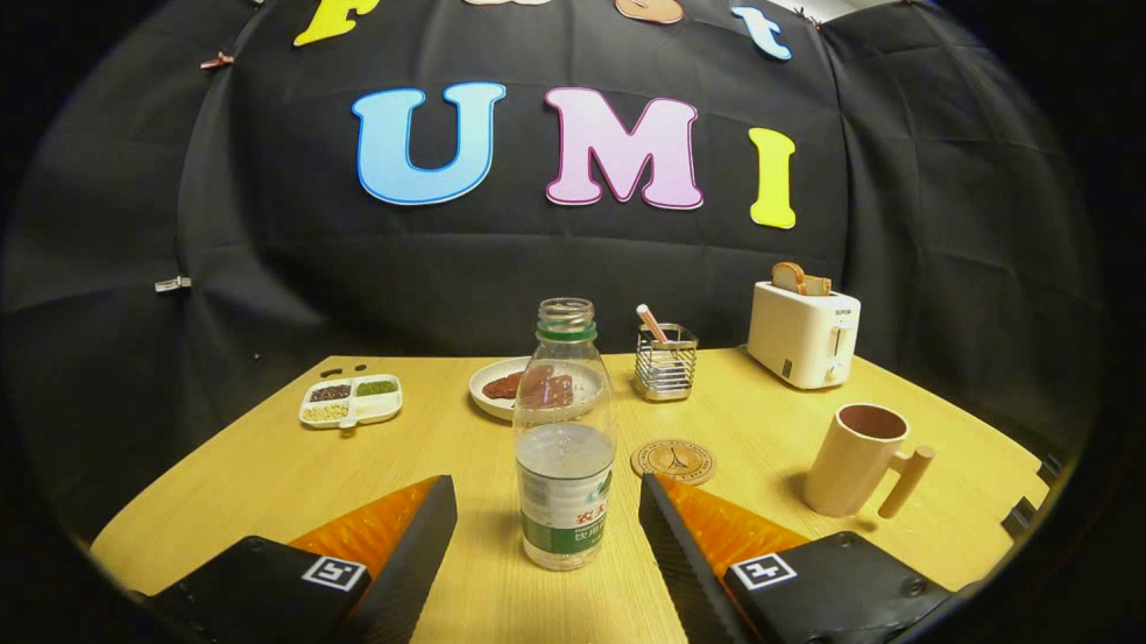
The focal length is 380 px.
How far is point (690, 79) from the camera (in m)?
0.716
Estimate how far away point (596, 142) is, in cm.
70.7
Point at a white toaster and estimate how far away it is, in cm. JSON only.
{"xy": [803, 326], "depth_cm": 51.9}
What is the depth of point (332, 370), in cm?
60.7
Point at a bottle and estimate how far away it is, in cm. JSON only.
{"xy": [564, 396], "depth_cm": 18.7}
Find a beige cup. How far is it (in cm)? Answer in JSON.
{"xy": [864, 437], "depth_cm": 21.7}
